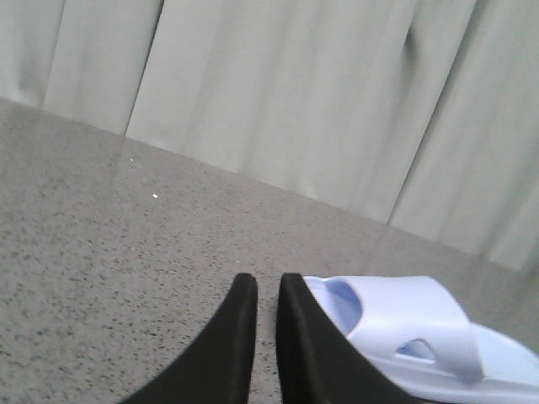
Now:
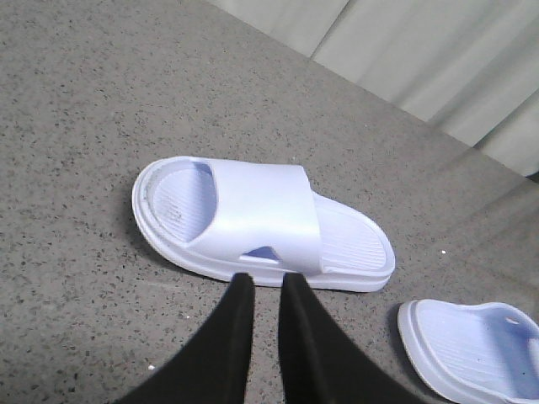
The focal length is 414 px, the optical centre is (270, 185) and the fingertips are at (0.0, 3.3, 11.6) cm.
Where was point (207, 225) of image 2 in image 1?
[356, 324]
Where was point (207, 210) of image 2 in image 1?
[349, 320]
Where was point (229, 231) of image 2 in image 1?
[380, 323]
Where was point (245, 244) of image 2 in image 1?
[398, 337]
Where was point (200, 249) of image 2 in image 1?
[356, 343]
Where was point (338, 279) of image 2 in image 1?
[500, 390]
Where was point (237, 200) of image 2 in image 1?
[382, 303]
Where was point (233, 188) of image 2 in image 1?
[375, 293]
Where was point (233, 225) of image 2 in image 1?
[383, 321]
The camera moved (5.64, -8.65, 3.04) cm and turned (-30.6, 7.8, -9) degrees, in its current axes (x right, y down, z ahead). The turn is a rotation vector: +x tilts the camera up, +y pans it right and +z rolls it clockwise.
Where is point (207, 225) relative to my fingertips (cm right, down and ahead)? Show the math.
Same point in image 1: (356, 324)
Lens distortion: small
Corrected for the turn = (356, 324) rotated by (30.6, -7.8, 9) degrees = (291, 104)
Shift in y = 104 - 225 = -121 px
Pixels from centre = 104 - 185 = -81 px
Depth = (focal length · move down - pixels from centre · move ahead) / shift = (414 · (-8.65) - (-81) · 3.04) / (-121) = (-3581.1 - (-246.24)) / (-121) = -3334.86 / (-121) = 27.6 cm
Right of the camera = (x - centre x) · depth / focal length = (207 - 270) · 27.6 / 414 = -4.2 cm
Down from the camera = (y - centre y) · depth / focal length = (225 - 185) · 27.6 / 414 = 2.7 cm
From the fingertips = (right, down, depth) - fingertips = (-4.2, 2.7, 27.6) - (0.0, 3.3, 11.6) = (-4.2, -0.6, 16.0) cm
Between the fingers? no
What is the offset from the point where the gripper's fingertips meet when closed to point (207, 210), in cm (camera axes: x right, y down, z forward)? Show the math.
Same point in image 1: (349, 320)
Lens distortion: small
Corrected for the turn = (349, 320) rotated by (30.6, -7.8, 9) degrees = (285, 99)
Shift in y = 99 - 210 = -111 px
Pixels from centre = 99 - 185 = -86 px
Depth = (focal length · move down - pixels from centre · move ahead) / shift = (414 · (-8.65) - (-86) · 3.04) / (-111) = (-3581.1 - (-261.44)) / (-111) = -3319.66 / (-111) = 29.9 cm
Right of the camera = (x - centre x) · depth / focal length = (207 - 270) · 29.9 / 414 = -4.5 cm
Down from the camera = (y - centre y) · depth / focal length = (210 - 185) · 29.9 / 414 = 1.8 cm
From the fingertips = (right, down, depth) - fingertips = (-4.5, 1.8, 29.9) - (0.0, 3.3, 11.6) = (-4.5, -1.5, 18.3) cm
Between the fingers? no
